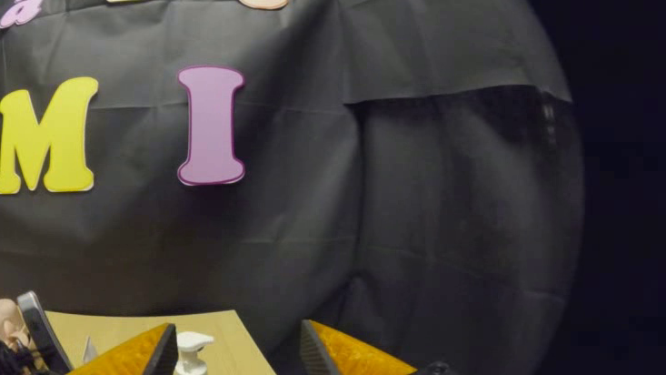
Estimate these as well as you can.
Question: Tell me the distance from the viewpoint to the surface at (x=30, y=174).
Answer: Approximately 45.1 centimetres

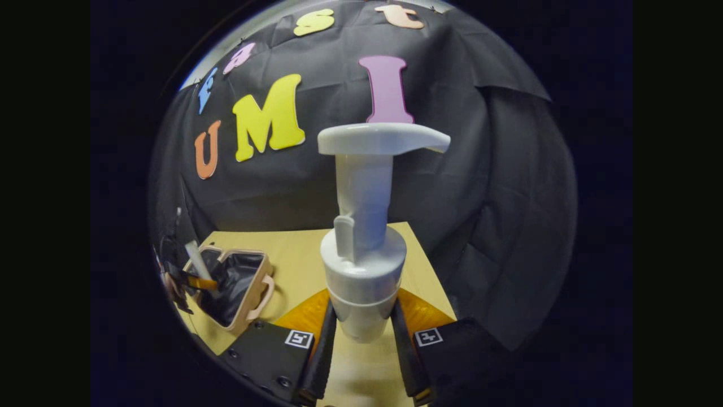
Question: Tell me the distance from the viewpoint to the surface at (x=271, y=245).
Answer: Approximately 66.3 centimetres

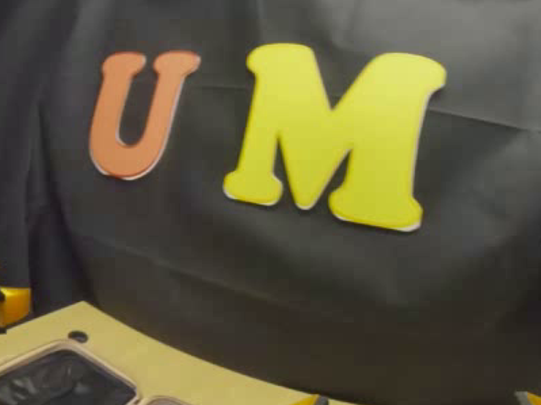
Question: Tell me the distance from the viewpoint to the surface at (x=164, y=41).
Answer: Approximately 91.1 centimetres

